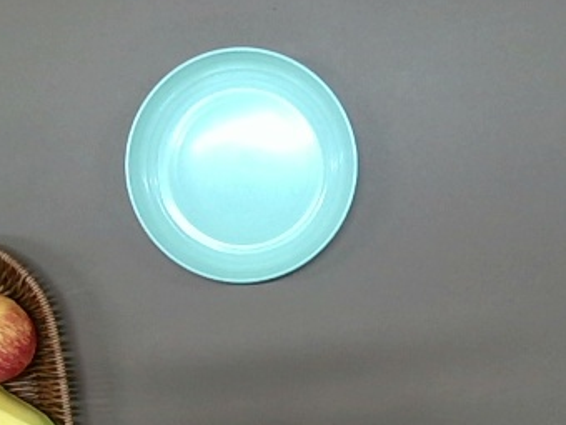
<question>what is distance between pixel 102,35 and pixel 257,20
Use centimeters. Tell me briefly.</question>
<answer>About 14 cm, straight-line.</answer>
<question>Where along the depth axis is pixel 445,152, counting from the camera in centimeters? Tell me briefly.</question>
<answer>It's 57 cm away.</answer>
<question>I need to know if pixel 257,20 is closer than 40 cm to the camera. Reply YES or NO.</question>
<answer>NO</answer>
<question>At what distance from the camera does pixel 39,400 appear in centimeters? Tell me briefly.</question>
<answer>It's about 57 cm away.</answer>
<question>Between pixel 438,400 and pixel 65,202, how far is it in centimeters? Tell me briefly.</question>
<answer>Straight line: 38 cm.</answer>
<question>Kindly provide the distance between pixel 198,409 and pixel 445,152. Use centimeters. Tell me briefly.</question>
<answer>About 32 cm.</answer>
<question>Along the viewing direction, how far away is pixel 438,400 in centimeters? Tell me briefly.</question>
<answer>Maybe 57 cm.</answer>
